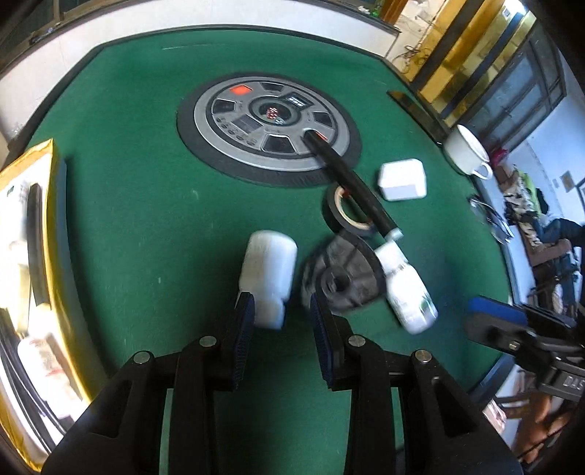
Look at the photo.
Q: Depth reading at the spot at pixel (323, 206), in inches? No need to be exact. Format: JSON
A: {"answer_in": 8}
Q: Hey, which is nearer the camera, the spot at pixel (232, 414) or the spot at pixel (451, 288)? Format: JSON
A: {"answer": "spot at pixel (232, 414)"}
Q: Estimate how far from the lens the spot at pixel (300, 184) is. In inches, please. No need to be exact. Format: JSON
A: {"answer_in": 8}
Q: Estimate the distance from the camera to the spot at pixel (163, 73). In inches, please. No need to be exact. Format: JSON
A: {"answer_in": 9}
Q: Of the spot at pixel (132, 326) and the spot at pixel (434, 75), which is a longer way from the camera? Format: JSON
A: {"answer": "spot at pixel (434, 75)"}
Q: What distance separates the spot at pixel (451, 288) from the spot at pixel (132, 326), in inches? No need to be exact. Format: JSON
A: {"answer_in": 12}
